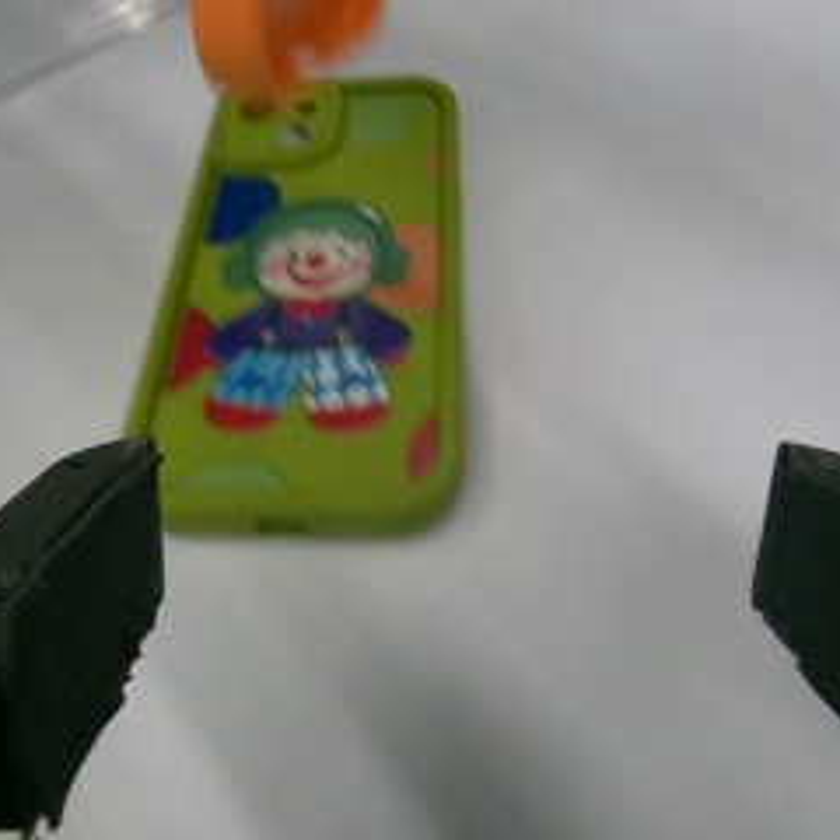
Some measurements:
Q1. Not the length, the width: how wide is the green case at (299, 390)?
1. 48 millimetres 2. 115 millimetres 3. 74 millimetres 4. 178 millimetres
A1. 3. 74 millimetres

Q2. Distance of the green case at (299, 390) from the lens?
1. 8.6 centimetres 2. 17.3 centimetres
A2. 2. 17.3 centimetres

